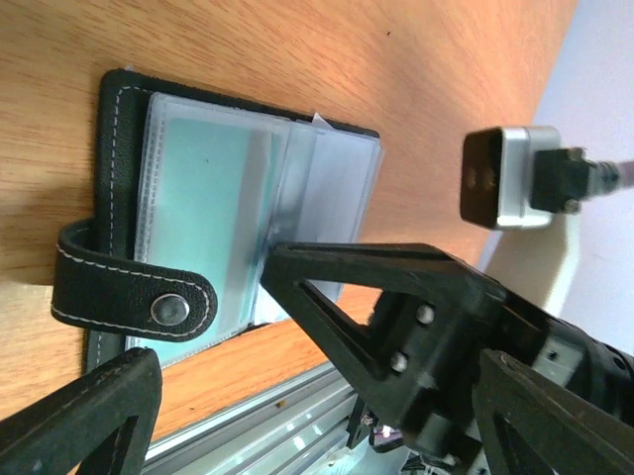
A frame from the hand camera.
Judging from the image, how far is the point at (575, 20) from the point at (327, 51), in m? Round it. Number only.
0.65
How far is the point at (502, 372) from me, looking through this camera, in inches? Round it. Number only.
3
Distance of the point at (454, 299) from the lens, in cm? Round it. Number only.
14
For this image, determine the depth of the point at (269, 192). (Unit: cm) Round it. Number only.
16
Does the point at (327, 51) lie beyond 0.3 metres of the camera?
No
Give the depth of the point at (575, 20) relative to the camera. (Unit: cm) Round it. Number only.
60
